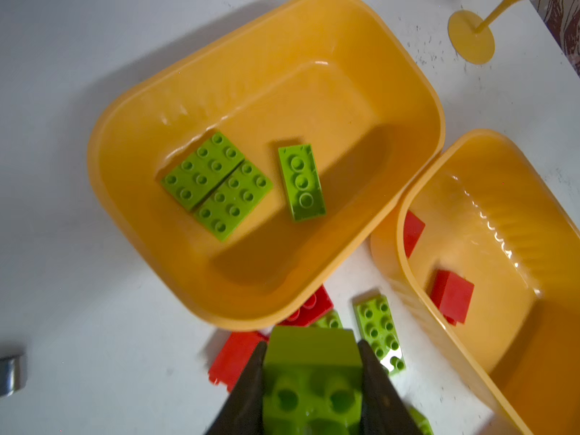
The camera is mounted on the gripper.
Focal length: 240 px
The z-distance from the camera to pixel [511, 171] is 21.4 cm.
The z-distance from the camera to pixel [451, 186] is 25.8 cm.
The z-distance from the camera to pixel [61, 368] is 18.9 cm.
The z-distance from the camera to pixel [465, 185] is 25.6 cm.
The z-distance from the camera to pixel [390, 156] is 24.8 cm.
The z-distance from the camera to pixel [56, 203] is 20.3 cm.
The z-distance from the camera to pixel [272, 405] is 7.6 cm.
Measured point to point, pixel [390, 156] and pixel [61, 368] are 31.4 cm apart.
